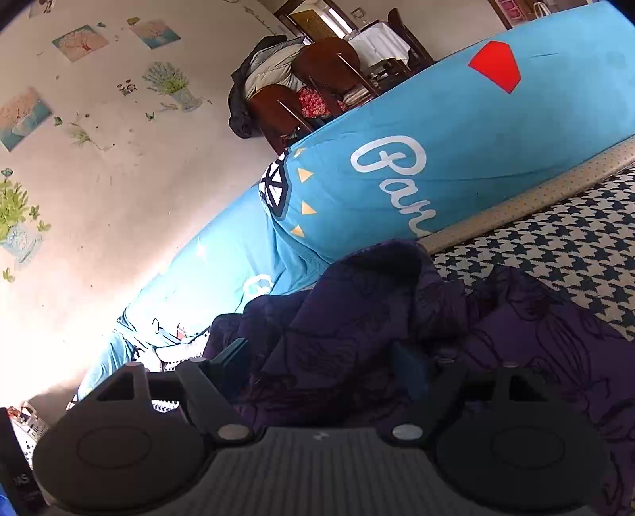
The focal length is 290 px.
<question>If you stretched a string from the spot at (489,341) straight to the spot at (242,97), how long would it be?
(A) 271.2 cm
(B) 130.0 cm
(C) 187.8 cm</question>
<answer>C</answer>
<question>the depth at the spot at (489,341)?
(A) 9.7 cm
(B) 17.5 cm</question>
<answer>B</answer>
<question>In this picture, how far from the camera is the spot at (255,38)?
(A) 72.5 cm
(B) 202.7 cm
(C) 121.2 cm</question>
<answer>B</answer>
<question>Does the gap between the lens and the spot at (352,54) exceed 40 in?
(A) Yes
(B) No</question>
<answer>A</answer>
